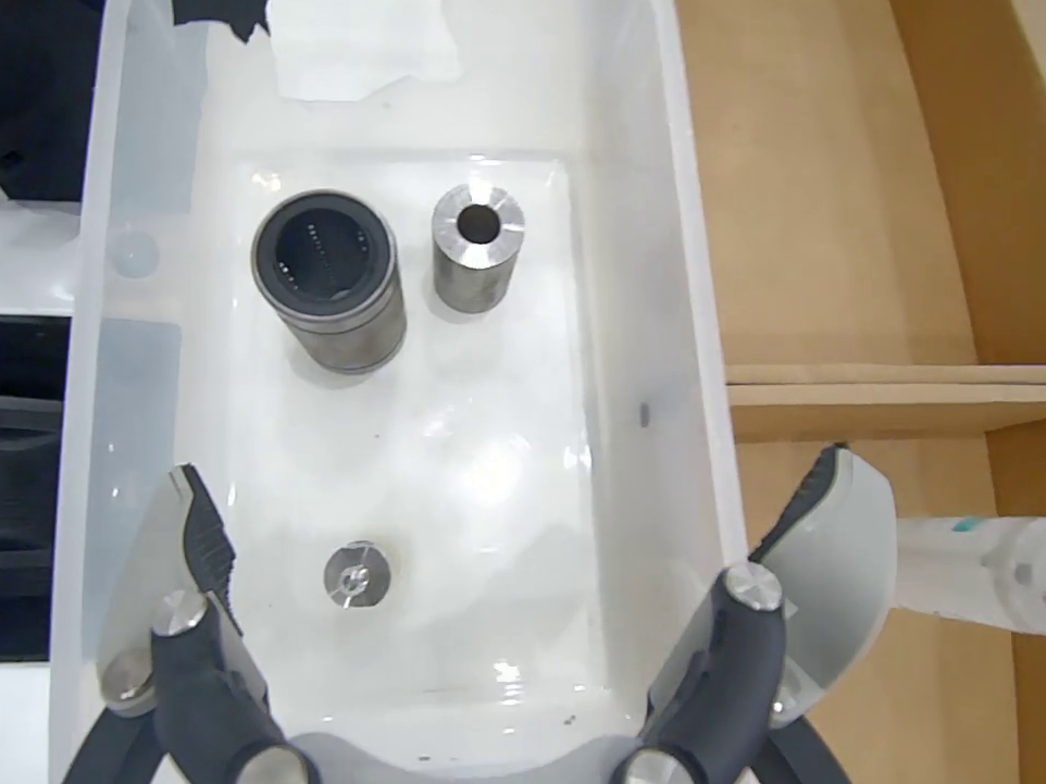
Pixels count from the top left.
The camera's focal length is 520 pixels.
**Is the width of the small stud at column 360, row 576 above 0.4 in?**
Yep.

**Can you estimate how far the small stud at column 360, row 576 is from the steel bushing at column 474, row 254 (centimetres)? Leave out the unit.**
13.3

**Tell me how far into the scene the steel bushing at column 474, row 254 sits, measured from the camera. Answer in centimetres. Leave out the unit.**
20.7

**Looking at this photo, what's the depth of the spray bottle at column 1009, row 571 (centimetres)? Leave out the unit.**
15.6

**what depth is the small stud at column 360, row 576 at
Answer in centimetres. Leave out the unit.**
19.8

